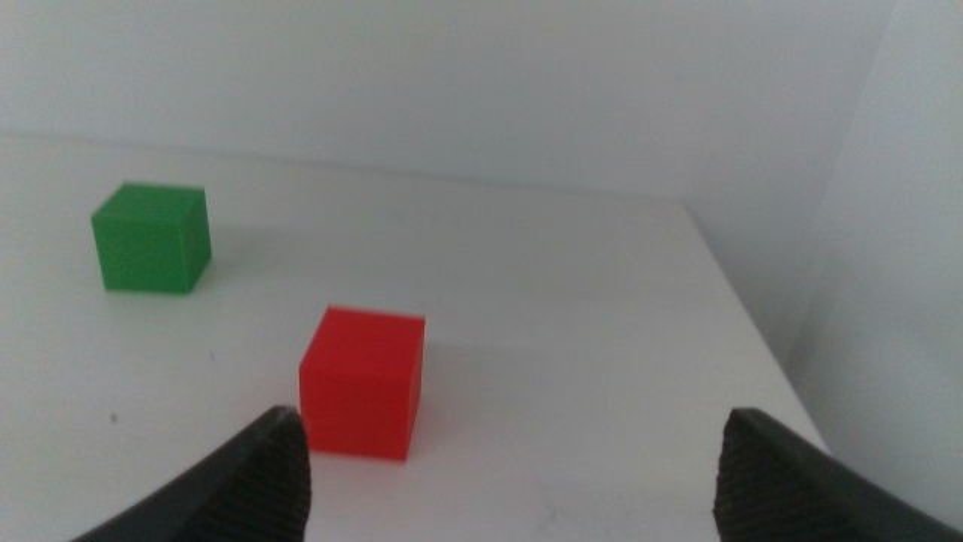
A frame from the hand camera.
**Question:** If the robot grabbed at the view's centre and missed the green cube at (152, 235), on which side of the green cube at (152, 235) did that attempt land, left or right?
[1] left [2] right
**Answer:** 2

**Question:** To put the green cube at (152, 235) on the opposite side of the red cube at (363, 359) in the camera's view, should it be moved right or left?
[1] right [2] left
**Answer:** 1

